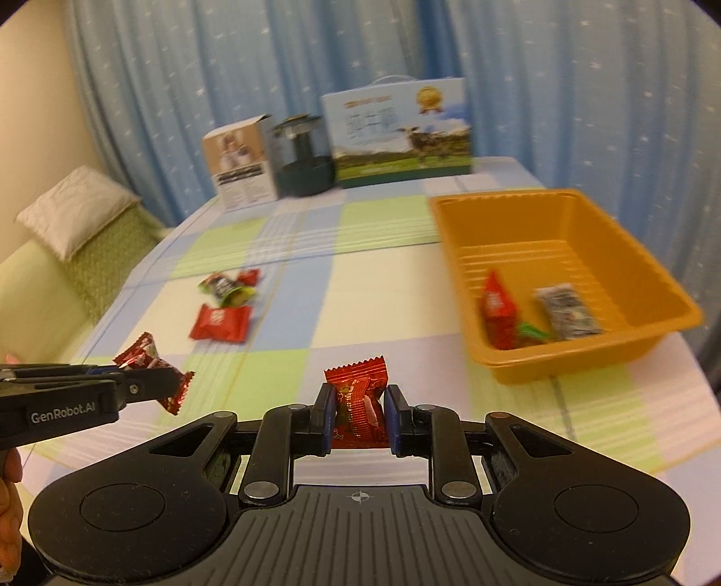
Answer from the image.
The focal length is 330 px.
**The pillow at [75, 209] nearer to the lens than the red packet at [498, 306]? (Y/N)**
N

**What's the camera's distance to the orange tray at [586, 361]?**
About 0.22 m

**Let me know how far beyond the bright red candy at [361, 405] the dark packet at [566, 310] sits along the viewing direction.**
About 0.13 m

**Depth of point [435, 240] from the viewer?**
About 0.44 m

